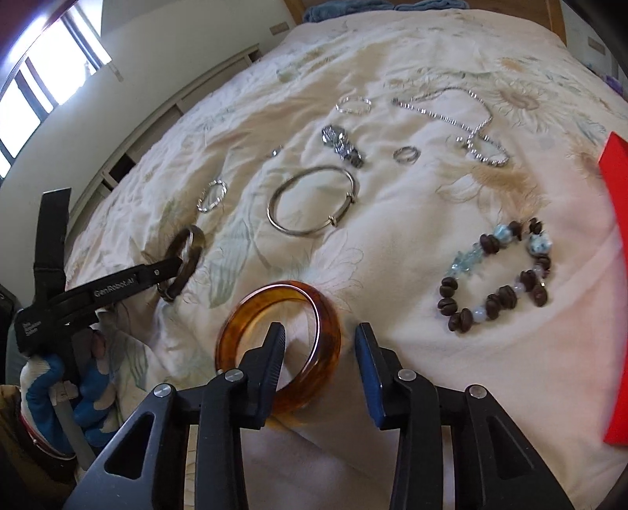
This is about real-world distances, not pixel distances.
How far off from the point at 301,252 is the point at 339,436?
107 mm

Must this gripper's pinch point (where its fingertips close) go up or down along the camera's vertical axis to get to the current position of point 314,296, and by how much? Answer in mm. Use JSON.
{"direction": "up", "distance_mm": 22}

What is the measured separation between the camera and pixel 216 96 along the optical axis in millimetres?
647

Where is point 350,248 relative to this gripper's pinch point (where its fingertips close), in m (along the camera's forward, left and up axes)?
(0.009, -0.017, 0.047)

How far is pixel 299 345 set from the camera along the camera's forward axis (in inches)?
4.65

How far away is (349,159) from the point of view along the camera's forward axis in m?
0.183

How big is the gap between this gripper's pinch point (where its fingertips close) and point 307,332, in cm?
1.2

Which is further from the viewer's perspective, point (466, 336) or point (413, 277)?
point (413, 277)

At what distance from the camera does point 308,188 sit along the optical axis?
0.591ft

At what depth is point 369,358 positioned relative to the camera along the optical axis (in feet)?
0.281

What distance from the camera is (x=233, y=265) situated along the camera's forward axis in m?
0.163

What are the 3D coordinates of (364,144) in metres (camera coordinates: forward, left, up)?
(0.186, -0.038, 0.105)

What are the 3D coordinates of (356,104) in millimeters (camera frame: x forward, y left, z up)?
(224, -40, 181)

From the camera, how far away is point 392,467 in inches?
2.91

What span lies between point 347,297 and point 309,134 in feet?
0.602

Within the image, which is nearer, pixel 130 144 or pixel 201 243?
pixel 201 243

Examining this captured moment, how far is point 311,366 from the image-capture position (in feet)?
0.315

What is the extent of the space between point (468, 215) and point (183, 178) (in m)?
0.280

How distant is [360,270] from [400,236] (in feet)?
0.100

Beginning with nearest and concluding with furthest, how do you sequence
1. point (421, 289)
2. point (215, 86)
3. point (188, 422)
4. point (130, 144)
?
1. point (188, 422)
2. point (421, 289)
3. point (130, 144)
4. point (215, 86)

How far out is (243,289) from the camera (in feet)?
0.492

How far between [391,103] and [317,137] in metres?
0.092

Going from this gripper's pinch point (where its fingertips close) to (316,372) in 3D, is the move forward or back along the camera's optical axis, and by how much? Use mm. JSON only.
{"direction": "back", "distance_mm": 34}

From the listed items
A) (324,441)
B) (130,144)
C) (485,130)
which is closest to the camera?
(324,441)

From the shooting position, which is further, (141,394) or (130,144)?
(130,144)

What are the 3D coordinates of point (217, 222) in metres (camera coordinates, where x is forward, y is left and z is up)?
(0.203, 0.093, 0.040)
